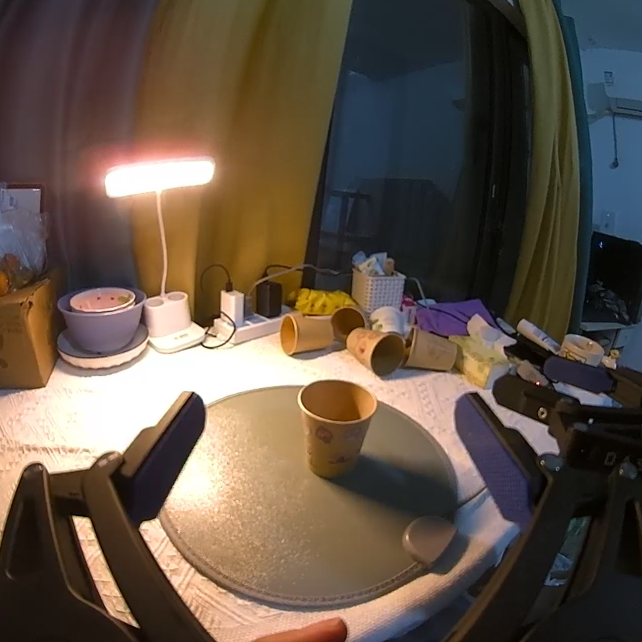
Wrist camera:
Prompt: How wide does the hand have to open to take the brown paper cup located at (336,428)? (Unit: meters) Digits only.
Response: 0.060

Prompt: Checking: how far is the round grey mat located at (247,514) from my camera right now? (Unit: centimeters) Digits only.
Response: 22.2

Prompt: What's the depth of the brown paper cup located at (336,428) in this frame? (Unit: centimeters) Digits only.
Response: 24.6

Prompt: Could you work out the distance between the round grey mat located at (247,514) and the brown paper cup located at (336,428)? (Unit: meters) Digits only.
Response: 0.111

